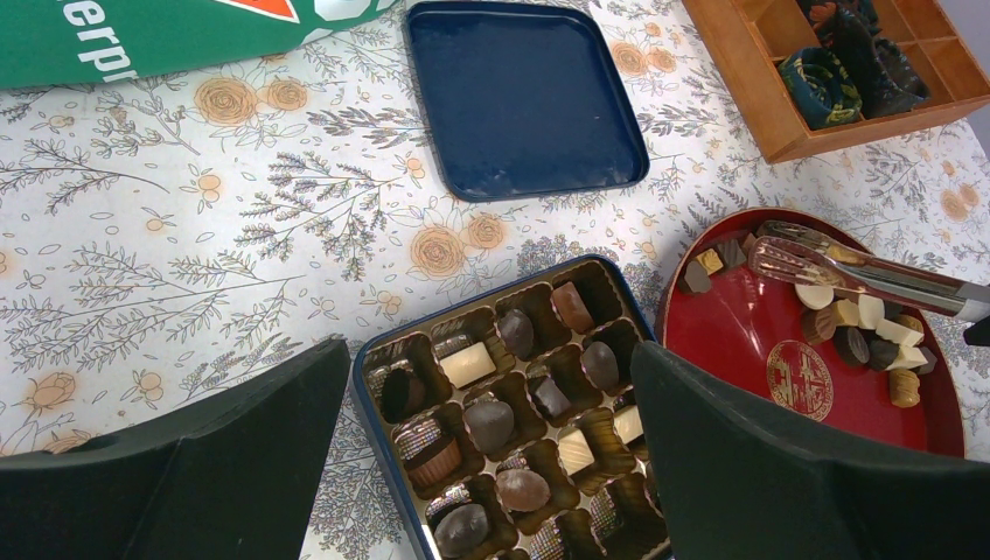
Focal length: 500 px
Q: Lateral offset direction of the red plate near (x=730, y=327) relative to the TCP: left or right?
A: Right
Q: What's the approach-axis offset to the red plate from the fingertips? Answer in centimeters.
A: 15.9 cm
